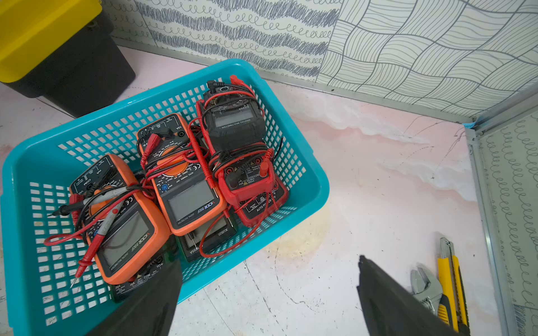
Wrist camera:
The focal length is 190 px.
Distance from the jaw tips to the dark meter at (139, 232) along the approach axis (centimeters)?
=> 10.7
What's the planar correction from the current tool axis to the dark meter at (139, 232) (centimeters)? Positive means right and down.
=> (-15.7, 8.5)
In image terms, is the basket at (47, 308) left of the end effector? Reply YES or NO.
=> YES
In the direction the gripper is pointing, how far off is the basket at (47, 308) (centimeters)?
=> 5.0
